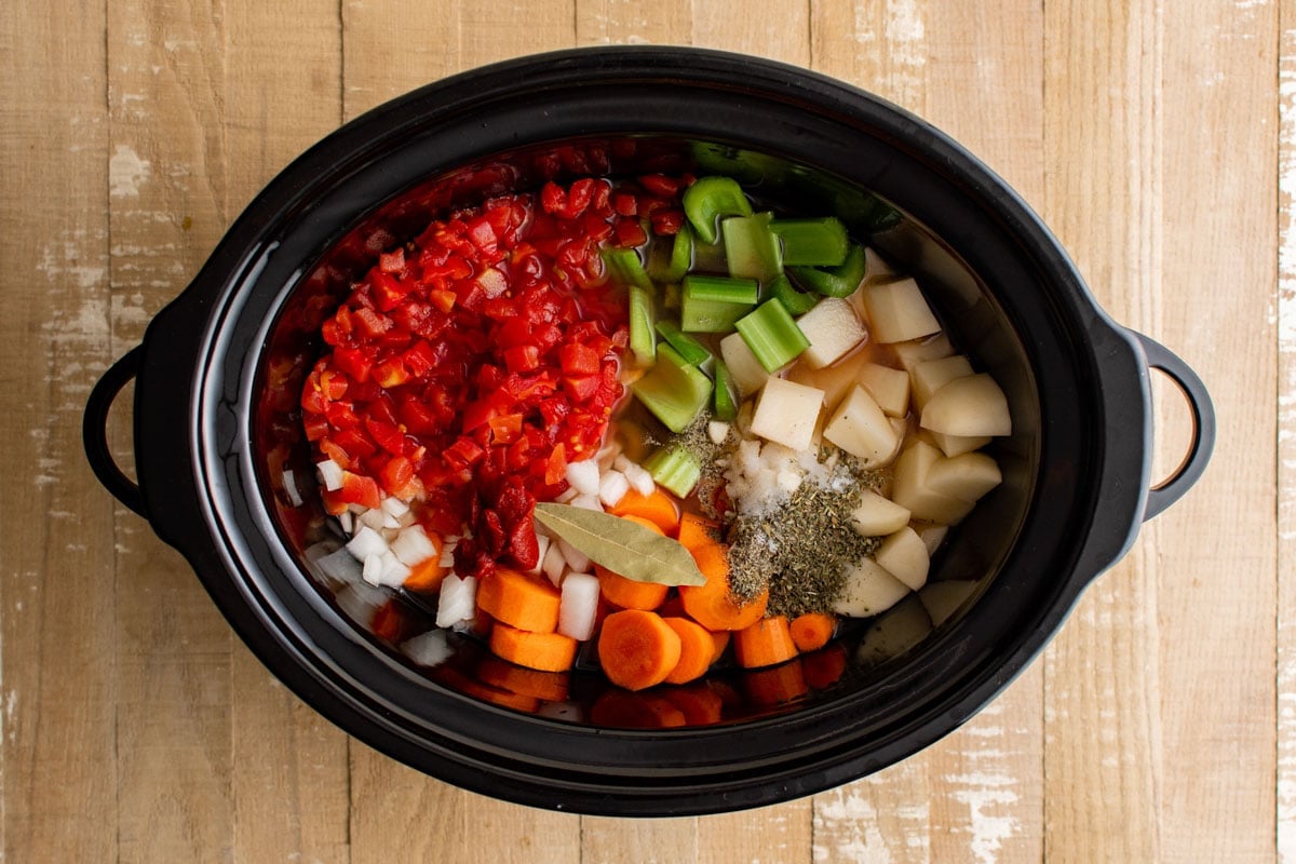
Measured along its longest side, the green seasoning pile near [802, 541] is about 6.7 centimeters.
The estimated width of the green celery piece near [673, 389] is 2.7 centimeters.
The width across the green seasoning pile near [802, 541] works out to 4.1 centimeters.
